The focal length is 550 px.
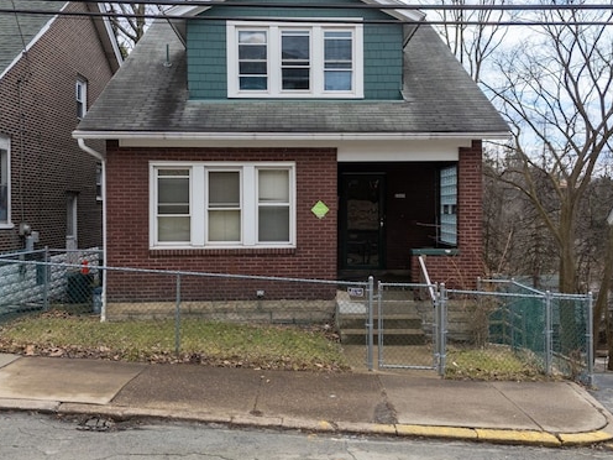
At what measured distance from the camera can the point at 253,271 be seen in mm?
10279

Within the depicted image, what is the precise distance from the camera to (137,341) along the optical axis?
27.2 feet

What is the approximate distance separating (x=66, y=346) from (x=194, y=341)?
5.89 feet

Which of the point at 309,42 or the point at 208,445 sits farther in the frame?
the point at 309,42

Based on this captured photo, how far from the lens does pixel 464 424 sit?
5.77m

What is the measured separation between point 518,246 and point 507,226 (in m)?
1.39

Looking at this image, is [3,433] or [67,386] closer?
[3,433]

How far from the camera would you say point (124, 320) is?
996 centimetres

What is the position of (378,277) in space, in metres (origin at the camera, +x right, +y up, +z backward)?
(1.52, -0.99, -11.68)

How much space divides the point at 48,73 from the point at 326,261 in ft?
30.0

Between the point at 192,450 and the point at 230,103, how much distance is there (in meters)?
7.20

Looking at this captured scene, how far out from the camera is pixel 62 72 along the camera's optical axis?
14885mm

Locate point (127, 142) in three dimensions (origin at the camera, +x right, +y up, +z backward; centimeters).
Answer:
(-322, 158, -995)

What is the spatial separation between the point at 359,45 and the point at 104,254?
6.27 m

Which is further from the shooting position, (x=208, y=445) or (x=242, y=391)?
(x=242, y=391)

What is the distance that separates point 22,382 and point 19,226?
24.5 feet

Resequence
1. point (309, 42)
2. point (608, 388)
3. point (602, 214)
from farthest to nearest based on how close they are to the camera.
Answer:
point (602, 214) → point (309, 42) → point (608, 388)

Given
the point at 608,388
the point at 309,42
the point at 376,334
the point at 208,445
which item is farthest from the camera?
the point at 309,42

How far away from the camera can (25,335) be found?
8305 millimetres

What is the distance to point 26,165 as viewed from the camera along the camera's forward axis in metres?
13.3

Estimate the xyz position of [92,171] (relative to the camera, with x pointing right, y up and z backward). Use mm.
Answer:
(-6640, 1824, -17100)

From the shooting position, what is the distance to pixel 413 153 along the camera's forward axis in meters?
10.3

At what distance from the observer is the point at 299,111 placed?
10.4 m
